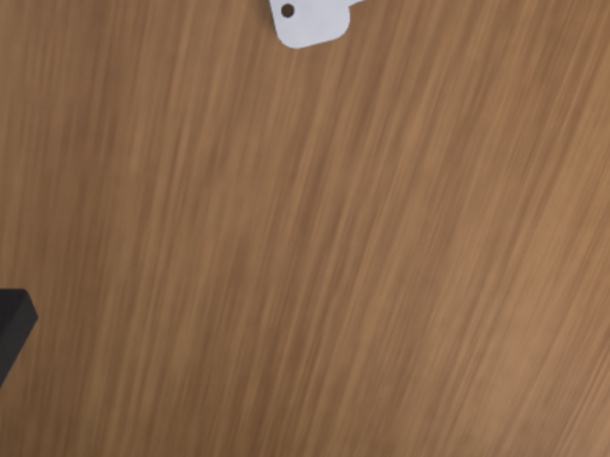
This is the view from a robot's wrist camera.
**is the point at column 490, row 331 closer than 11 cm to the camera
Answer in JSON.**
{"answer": false}

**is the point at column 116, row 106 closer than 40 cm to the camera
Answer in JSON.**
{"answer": true}

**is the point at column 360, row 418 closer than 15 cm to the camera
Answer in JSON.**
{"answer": false}

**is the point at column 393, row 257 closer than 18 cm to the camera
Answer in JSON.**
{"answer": false}

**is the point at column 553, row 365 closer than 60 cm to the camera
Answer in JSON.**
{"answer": true}

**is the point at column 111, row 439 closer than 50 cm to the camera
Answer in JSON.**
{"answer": true}

